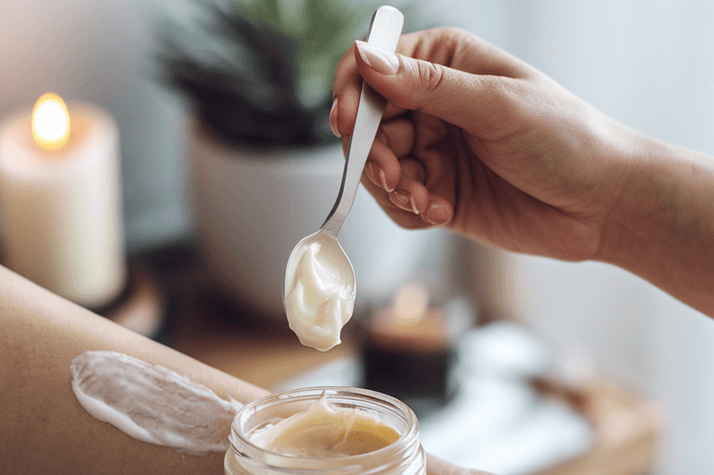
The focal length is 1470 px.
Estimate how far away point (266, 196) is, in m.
0.840
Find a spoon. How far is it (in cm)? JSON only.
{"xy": [320, 248], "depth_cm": 56.7}
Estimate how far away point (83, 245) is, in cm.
80.5
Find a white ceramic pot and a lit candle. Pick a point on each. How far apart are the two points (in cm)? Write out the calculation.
White ceramic pot: pixel (283, 215), depth: about 84.3 cm
Lit candle: pixel (60, 199), depth: about 78.5 cm
Difference in the image plane: about 11.9 cm
Depth difference = 84.3 - 78.5 = 5.8 cm
Straight-line distance = sqrt(difference in the image plane^2 + depth difference^2) = sqrt(11.9^2 + 5.8^2) = 13.2 cm
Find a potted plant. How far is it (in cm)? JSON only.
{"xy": [276, 119], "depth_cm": 84.0}
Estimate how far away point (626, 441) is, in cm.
83.6
